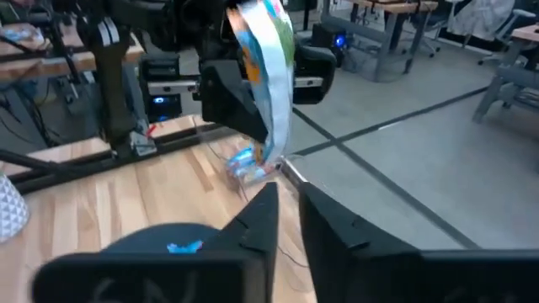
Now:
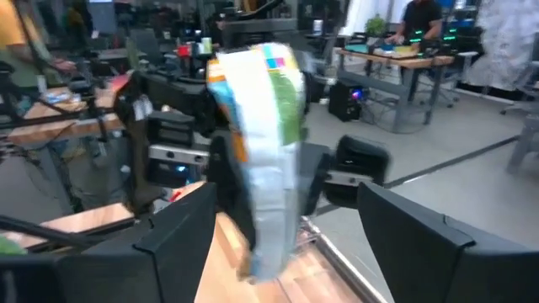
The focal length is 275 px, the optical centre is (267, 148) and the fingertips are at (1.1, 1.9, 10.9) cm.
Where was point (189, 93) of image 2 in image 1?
[151, 9]
